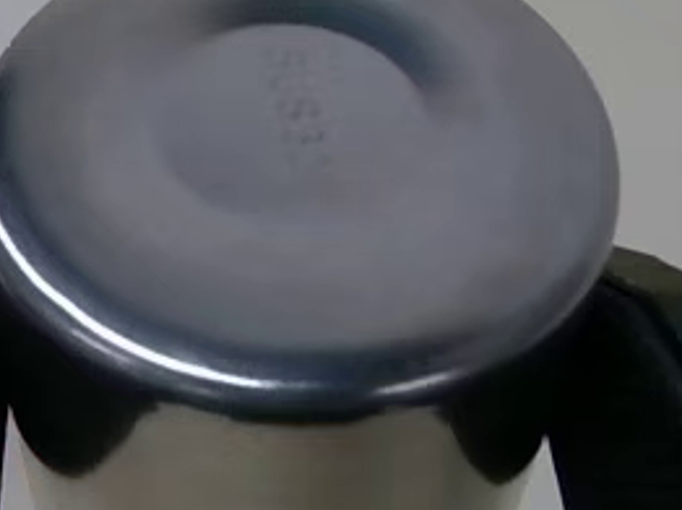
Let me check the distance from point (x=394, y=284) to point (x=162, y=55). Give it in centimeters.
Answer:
2.9cm
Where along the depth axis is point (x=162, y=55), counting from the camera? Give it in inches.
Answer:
3.3in
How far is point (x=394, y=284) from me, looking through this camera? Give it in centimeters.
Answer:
7.2cm
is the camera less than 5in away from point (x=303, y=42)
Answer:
Yes
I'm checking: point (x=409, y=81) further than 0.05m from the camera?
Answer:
Yes
